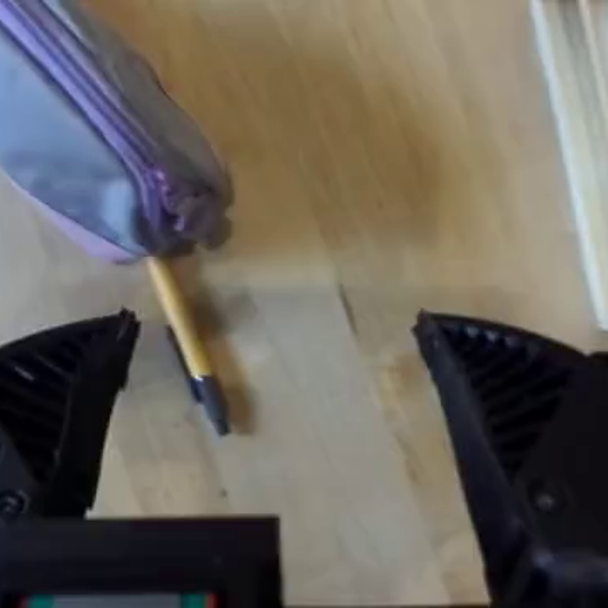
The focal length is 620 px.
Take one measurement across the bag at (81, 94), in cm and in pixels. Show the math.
Actual size ≈ 7.1 cm
Edge pixels: (4, 168), (130, 49)
Size in the image = √((130 - 4)² + (168 - 49)²) = 173 px
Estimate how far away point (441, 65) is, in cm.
32.8
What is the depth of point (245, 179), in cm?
32.5
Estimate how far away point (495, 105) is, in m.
0.330
